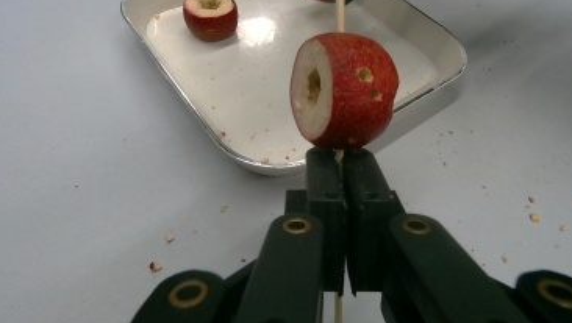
| camera distance difference pixel x=452, y=58 vs pixel x=543, y=184 | 3 cm. |
| the white square tray at x=228, y=66 distance to camera | 18 cm. |
| pixel x=225, y=91 range from camera | 17 cm. |
| estimated 3D distance, pixel x=350, y=89 to the white square tray at x=228, y=66 | 11 cm. |
| depth reading for pixel x=350, y=89 | 8 cm. |
| pixel x=400, y=259 distance to camera | 6 cm. |
| pixel x=63, y=50 range from camera | 18 cm. |
